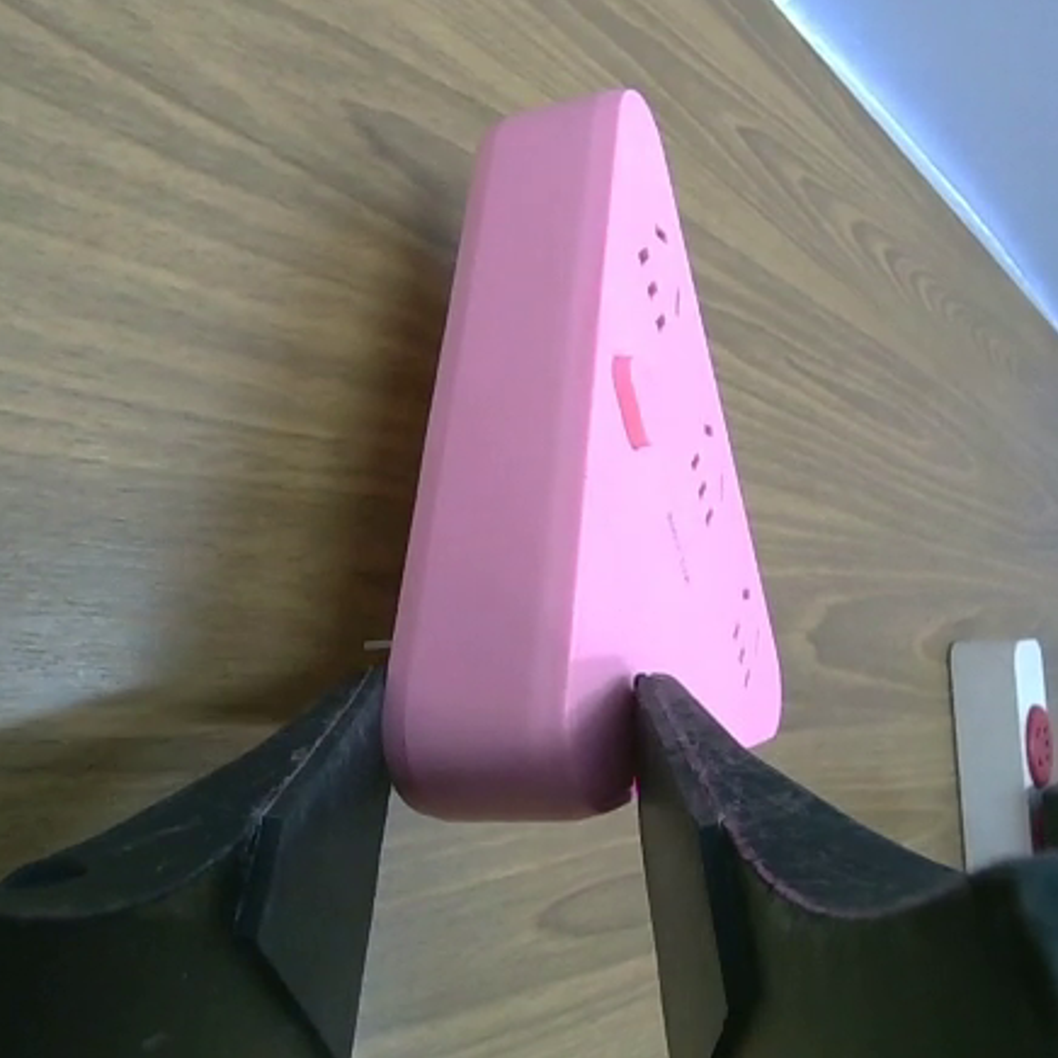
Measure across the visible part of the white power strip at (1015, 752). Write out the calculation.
True size: about 4.1 cm
Endpoints: (956, 756), (1050, 750)
Apparent size = sqrt((1050 - 956)^2 + (756 - 750)^2) = 94 px
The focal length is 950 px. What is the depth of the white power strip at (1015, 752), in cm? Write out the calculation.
Depth = focal length * true size / apparent size = 950 * 4.1 / 94 = 41.4 cm
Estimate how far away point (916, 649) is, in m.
0.399
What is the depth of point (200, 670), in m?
0.155
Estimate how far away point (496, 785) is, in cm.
12.6
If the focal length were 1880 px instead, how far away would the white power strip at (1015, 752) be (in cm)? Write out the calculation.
Depth = focal length * true size / apparent size = 1880 * 4.1 / 94 = 82.0 cm
